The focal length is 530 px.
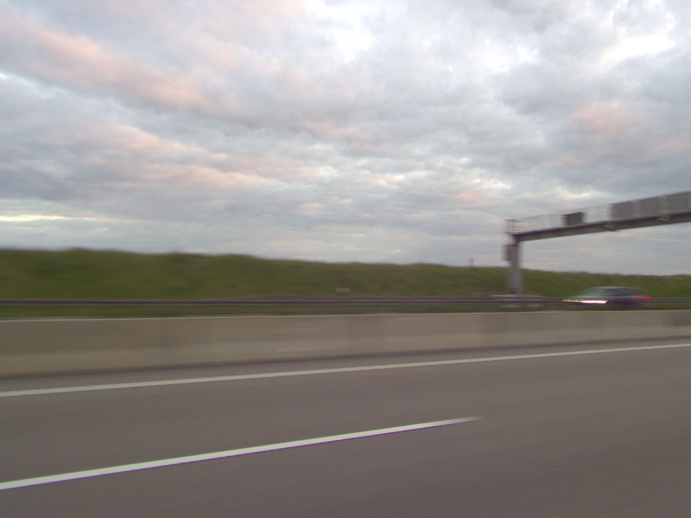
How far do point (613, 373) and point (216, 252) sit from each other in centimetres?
2969

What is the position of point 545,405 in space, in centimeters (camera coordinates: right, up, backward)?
(252, -178, -649)

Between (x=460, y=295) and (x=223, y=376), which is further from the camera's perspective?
(x=460, y=295)

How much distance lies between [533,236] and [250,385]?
35.8 metres

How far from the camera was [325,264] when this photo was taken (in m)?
38.3

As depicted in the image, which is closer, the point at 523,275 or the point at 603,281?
the point at 523,275

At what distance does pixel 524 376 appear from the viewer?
8595 mm

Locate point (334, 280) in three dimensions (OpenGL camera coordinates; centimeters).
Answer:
(-72, -140, -3647)

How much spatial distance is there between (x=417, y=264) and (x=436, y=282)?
367 cm

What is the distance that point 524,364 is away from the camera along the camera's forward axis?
32.5ft

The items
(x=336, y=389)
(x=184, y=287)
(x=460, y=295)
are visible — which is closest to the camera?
(x=336, y=389)

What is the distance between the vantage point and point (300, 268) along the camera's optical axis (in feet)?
120

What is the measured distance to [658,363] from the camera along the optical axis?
399 inches

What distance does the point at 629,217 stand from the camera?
105 feet

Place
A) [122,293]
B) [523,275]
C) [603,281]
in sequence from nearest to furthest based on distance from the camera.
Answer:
[122,293]
[523,275]
[603,281]

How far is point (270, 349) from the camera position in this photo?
9.90 meters

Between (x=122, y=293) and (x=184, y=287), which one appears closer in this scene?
(x=122, y=293)

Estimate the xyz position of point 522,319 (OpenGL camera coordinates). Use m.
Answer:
(4.39, -1.45, -12.87)

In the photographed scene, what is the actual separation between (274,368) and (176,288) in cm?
2316

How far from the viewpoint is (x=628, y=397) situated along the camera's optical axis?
693cm

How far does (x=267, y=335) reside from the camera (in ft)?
32.7

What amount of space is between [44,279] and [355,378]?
26.0 metres

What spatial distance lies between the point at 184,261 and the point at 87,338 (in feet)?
83.4
